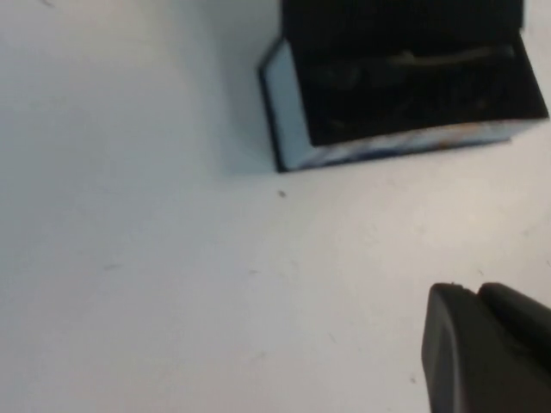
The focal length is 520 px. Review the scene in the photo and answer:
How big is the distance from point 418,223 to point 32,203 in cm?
20.1

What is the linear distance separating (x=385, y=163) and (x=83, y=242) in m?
0.169

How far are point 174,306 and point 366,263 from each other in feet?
0.343

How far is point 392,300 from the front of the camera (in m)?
0.280

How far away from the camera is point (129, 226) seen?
245 millimetres

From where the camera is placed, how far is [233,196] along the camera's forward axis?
0.872 ft

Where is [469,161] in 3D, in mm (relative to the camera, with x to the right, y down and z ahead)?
(121, -35, 324)

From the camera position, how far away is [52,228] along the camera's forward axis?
0.235 meters

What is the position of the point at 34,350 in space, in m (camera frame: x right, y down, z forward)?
(-0.099, 0.055, 0.220)

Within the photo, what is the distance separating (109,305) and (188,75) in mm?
126

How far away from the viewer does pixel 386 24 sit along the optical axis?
0.283 metres

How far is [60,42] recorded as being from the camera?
26.0 cm

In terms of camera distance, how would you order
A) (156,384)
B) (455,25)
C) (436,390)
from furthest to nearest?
(455,25) → (156,384) → (436,390)

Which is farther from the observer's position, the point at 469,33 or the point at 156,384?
the point at 469,33

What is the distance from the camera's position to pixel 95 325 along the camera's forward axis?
9.03 inches

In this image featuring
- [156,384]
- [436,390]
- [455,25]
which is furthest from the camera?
[455,25]

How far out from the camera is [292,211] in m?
0.274

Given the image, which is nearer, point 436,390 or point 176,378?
point 436,390

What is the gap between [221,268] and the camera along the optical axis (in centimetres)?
25.4

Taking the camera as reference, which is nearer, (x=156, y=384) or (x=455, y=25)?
(x=156, y=384)

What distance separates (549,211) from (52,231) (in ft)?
0.961

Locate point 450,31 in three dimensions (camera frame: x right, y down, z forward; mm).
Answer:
(101, -106, 299)

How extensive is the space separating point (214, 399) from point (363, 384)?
0.076 metres
